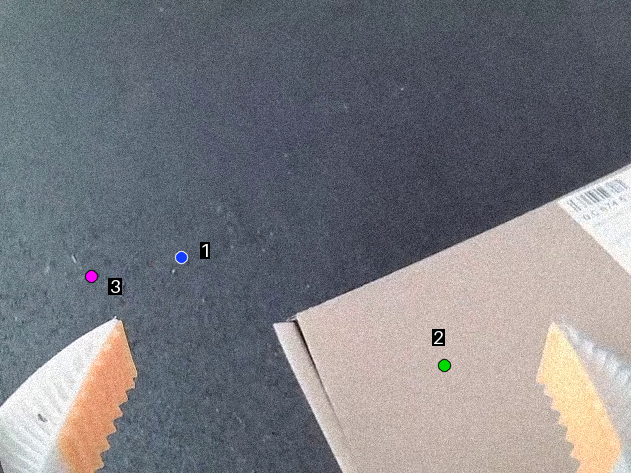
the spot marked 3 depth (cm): 26
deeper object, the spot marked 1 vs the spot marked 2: spot marked 1
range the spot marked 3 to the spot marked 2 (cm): 20
